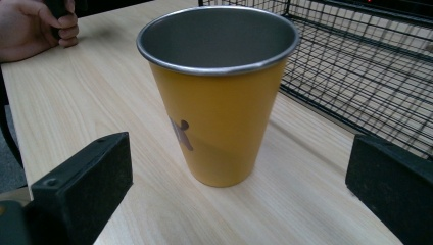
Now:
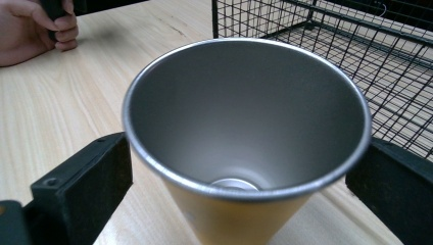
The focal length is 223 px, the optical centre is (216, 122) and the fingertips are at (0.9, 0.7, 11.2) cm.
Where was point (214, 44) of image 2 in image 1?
[199, 10]
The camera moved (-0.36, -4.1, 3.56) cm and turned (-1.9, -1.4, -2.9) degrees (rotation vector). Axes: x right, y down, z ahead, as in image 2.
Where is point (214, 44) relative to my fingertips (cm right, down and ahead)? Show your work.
Same point in image 1: (199, 10)
Lens distortion: small
Without the rotation = (199, 10) rotated by (1.9, 1.4, 2.9) degrees = (210, 0)
Shift in y = 0 - 44 = -44 px
Pixels from centre = 0 - 122 = -122 px
Depth = (focal length × move down - pixels from centre × move ahead) / shift = (223 × (-4.1) - (-122) × 3.56) / (-44) = (-914.3 - (-434.32)) / (-44) = -479.98 / (-44) = 10.9 cm
Right of the camera = (x - centre x) × depth / focal length = (214 - 216) × 10.9 / 223 = -0.1 cm
Down from the camera = (y - centre y) × depth / focal length = (44 - 122) × 10.9 / 223 = -3.8 cm
Offset = (right, down, depth) - fingertips = (-0.1, -3.8, 10.9) - (0.9, 0.7, 11.2) = (-1.0, -4.5, -0.3) cm
If I closed now, would that point be between the fingertips? no
